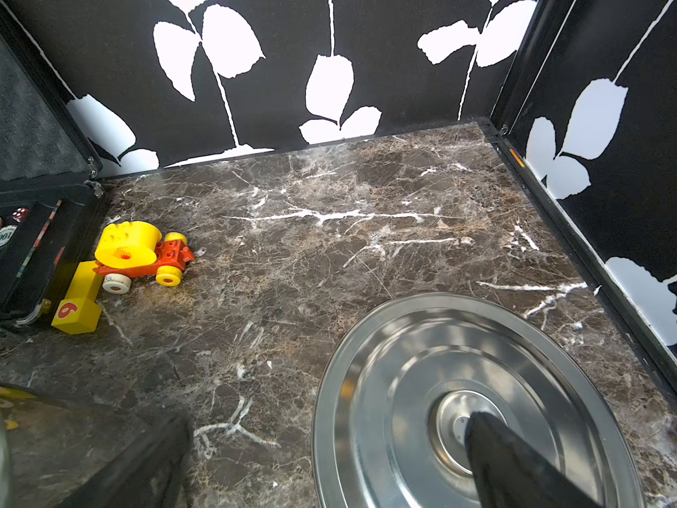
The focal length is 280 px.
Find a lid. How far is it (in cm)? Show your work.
Pixel: (440, 357)
Edges: (317, 399), (604, 400)
Span in the image = sqrt((604 - 317)**2 + (400 - 399)**2) = 287 px
True span ~ 26.2 cm
Depth = focal length * true span / span in the image = 280 * 26.2 / 287 = 25.6 cm
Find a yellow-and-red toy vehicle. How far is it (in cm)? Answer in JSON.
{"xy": [132, 252], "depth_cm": 31.9}
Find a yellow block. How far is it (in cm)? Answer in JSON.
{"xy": [76, 318], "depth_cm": 30.9}
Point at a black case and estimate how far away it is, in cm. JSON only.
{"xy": [8, 152], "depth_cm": 39.3}
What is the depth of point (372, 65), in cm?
42.7
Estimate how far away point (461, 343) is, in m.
0.290
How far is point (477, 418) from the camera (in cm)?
9.0
